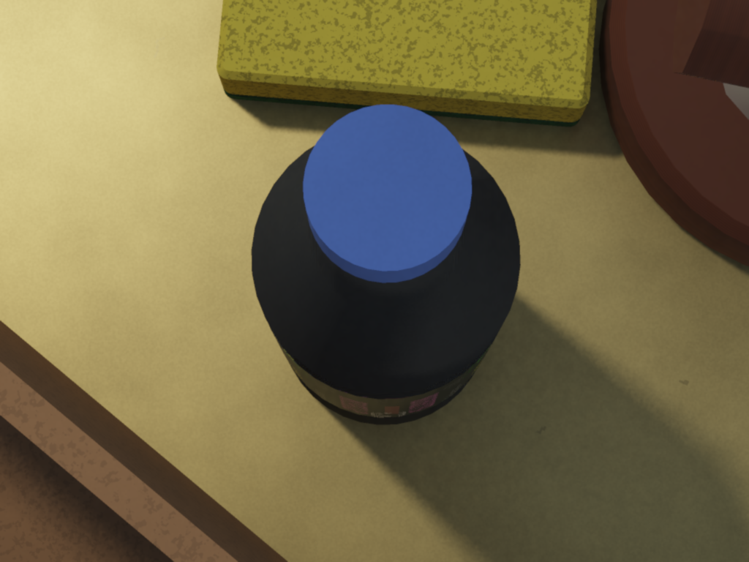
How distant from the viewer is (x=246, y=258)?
1.957 feet

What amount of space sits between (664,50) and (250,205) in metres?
0.127

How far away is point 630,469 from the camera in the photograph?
0.589 meters

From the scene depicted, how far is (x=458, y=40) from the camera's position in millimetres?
574

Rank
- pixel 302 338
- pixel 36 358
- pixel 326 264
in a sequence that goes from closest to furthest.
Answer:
pixel 326 264, pixel 302 338, pixel 36 358

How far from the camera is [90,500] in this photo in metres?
0.585

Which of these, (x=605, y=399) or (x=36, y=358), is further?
(x=605, y=399)

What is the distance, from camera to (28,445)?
0.587 metres

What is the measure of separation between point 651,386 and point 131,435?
0.150m

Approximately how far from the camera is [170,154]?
60.0cm

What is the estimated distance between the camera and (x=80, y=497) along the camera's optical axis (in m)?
0.585

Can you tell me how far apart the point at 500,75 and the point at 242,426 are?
4.89 inches

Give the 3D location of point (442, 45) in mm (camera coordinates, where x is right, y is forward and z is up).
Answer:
(19, 574, 66)

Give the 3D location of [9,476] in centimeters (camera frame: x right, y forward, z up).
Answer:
(-10.4, 58.6, -5.6)

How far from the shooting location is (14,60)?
0.604 meters

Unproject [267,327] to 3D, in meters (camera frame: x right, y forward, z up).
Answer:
(-0.031, 0.594, -0.013)

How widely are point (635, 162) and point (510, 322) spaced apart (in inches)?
2.30

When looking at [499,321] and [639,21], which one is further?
[639,21]

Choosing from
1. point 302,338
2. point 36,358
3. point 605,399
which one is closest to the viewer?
point 302,338

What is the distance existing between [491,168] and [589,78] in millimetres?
43

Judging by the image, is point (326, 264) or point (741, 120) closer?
point (326, 264)

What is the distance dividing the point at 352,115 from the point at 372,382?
0.098 meters

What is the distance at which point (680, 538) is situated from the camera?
23.08 inches
